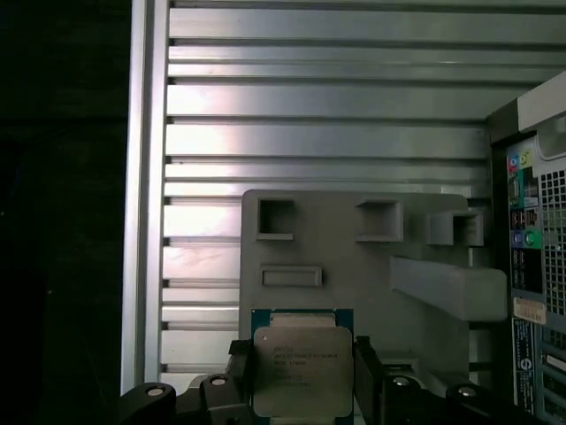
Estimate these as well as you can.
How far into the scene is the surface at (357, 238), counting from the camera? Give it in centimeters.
32.1 cm.
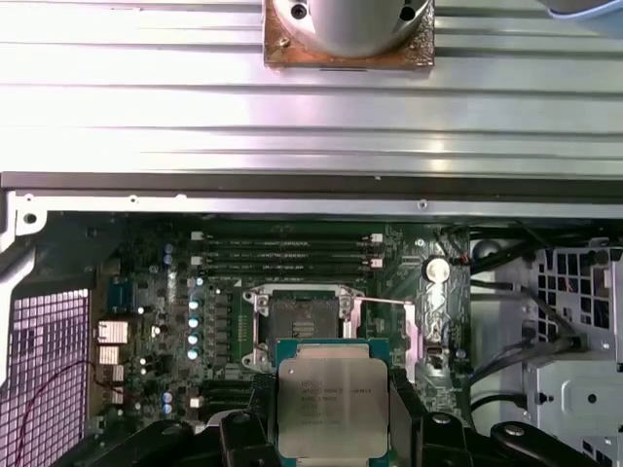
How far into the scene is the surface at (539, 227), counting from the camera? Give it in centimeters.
33.1 cm.
